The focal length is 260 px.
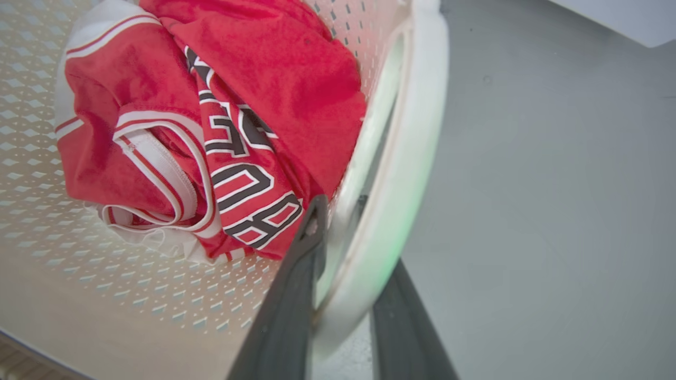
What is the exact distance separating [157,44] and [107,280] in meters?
0.166

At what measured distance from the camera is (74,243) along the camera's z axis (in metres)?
0.180

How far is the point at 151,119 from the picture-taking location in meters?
0.180

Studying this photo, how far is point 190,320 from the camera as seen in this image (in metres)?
0.161

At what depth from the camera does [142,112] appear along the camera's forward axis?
7.14 inches

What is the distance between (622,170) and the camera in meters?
0.223

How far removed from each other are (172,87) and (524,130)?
293 millimetres

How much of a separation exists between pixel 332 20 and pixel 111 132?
0.186m

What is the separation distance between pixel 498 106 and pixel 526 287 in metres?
0.170

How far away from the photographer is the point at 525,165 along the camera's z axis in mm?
237

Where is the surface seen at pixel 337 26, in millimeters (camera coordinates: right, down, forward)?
(0, -123, 199)

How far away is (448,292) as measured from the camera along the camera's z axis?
0.251 metres

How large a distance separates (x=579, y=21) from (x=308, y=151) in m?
0.272

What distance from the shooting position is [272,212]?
17.4 cm

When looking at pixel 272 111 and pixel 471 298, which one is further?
pixel 471 298

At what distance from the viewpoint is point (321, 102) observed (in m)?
0.189

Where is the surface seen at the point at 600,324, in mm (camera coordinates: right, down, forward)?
(244, 127, 228)

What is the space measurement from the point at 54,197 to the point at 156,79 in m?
0.123

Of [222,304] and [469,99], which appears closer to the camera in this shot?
[222,304]

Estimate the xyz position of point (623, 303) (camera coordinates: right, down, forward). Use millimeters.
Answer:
(263, 107, 225)
